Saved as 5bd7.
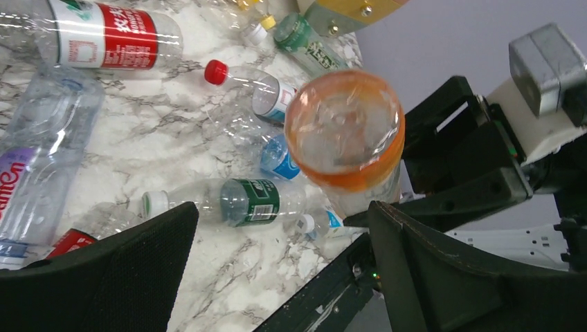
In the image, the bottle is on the left.
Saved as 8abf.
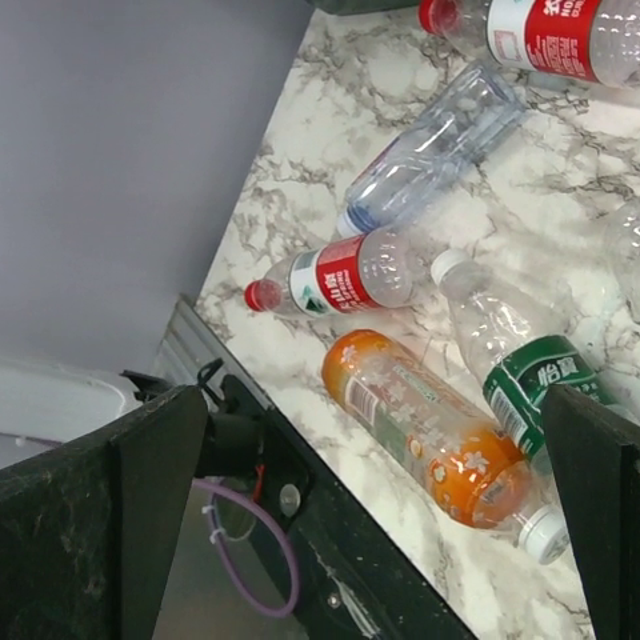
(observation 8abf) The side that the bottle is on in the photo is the right.
